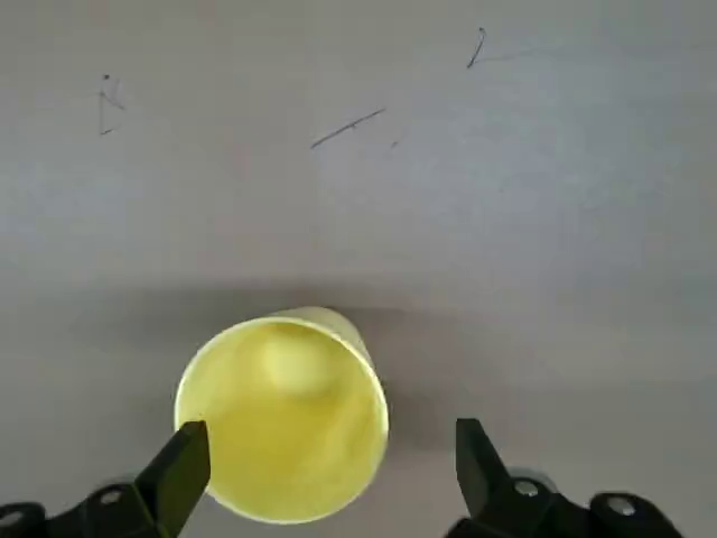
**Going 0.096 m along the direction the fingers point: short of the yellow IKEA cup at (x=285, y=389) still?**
Nope

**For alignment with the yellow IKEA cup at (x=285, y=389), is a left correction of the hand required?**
Yep

